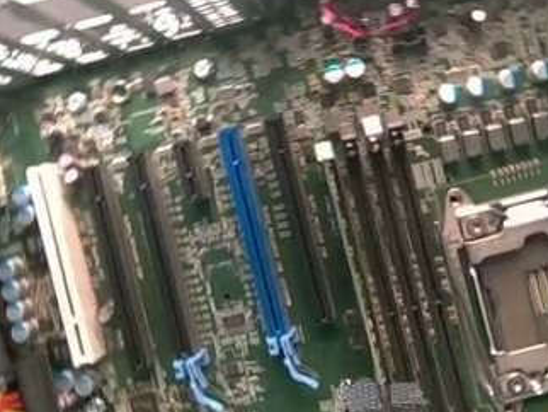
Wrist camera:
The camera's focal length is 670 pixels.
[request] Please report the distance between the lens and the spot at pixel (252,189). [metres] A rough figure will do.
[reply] 0.30 metres
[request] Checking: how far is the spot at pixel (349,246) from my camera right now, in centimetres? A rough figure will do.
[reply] 29 centimetres
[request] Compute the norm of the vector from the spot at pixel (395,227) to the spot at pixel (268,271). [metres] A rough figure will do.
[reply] 0.06 metres
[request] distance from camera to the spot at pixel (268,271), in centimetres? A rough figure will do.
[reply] 29 centimetres
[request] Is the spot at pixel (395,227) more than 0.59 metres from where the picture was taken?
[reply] No
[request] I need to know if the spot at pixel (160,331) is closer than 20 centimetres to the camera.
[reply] No
